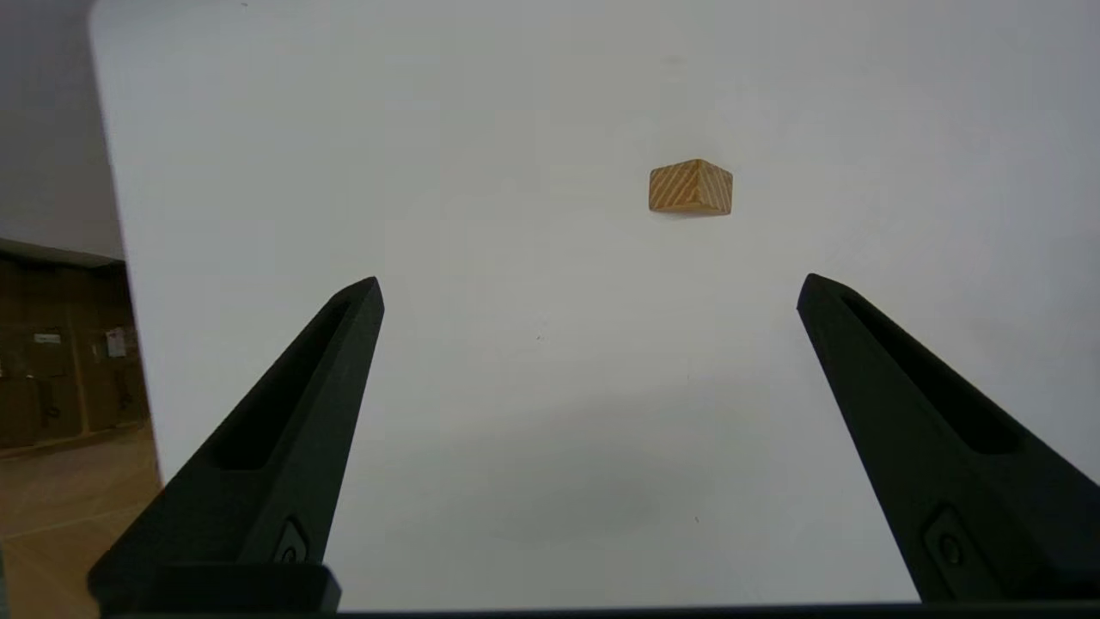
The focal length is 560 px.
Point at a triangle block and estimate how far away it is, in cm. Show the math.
Position in the image: (690, 186)
Endpoints: (649, 186), (732, 186)
Size in pixels = 732 - 649 = 83 px
Physical size ~ 5.0 cm
Distance = focal length * physical size / size in pixels = 560 * 5.0 / 83 = 33.7 cm
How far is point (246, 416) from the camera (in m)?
0.08
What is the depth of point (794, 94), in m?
0.33
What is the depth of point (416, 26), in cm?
35.6
